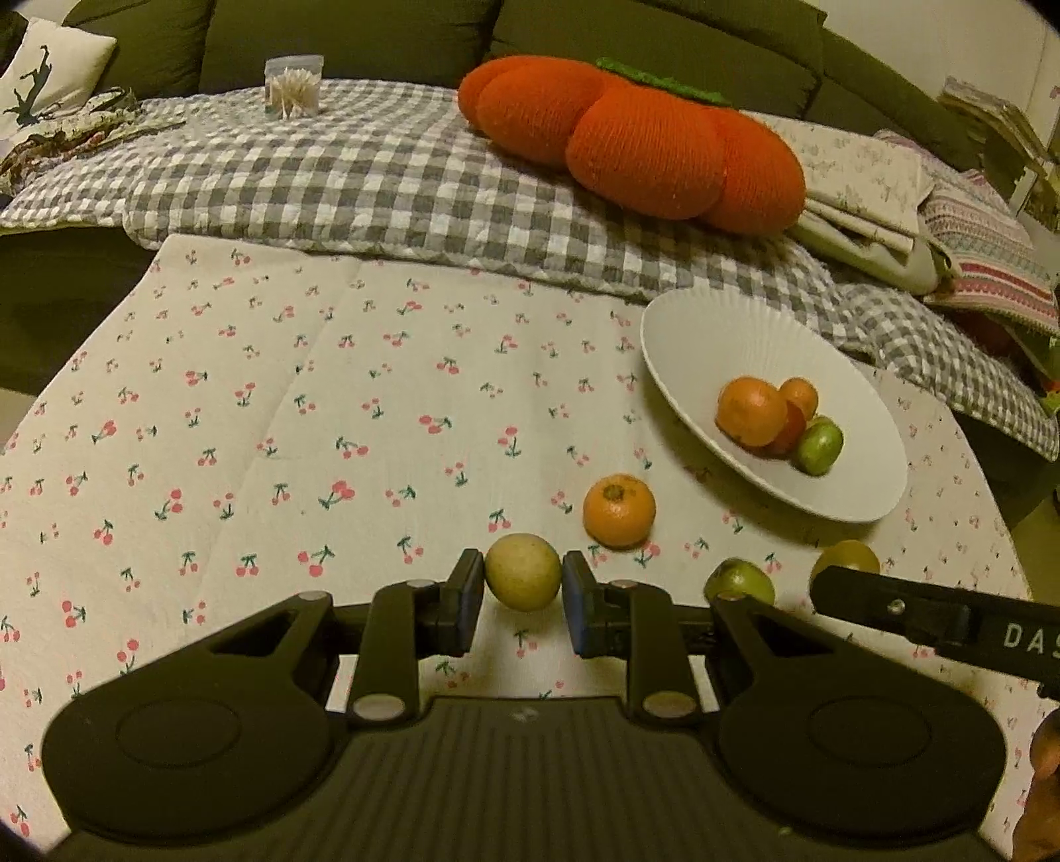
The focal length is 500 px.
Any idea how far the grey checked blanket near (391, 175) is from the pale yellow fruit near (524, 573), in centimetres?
34.2 cm
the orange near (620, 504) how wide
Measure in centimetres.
3.4 cm
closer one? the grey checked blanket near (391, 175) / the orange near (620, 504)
the orange
